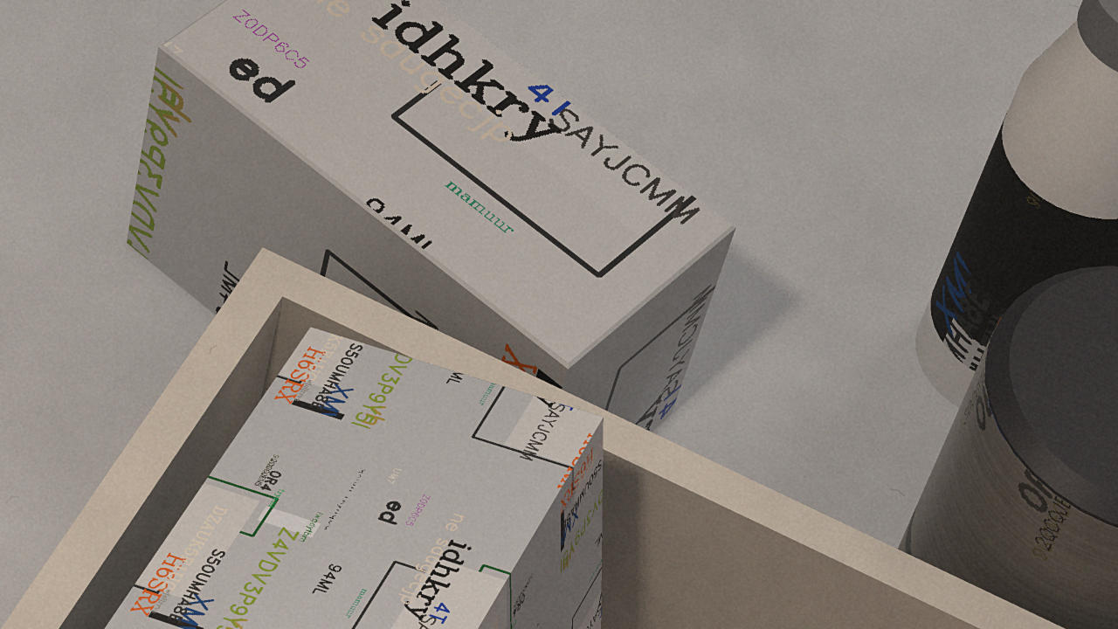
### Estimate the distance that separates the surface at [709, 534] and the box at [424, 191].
10.5 cm.

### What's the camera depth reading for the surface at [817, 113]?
104.5 cm.

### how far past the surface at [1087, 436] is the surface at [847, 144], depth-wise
19.2 cm.

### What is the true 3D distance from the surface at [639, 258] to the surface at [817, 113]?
15.4 cm.

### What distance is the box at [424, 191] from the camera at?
90.5 cm.

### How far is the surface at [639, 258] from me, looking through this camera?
90.5 cm.

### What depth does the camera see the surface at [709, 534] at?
87.1 cm.

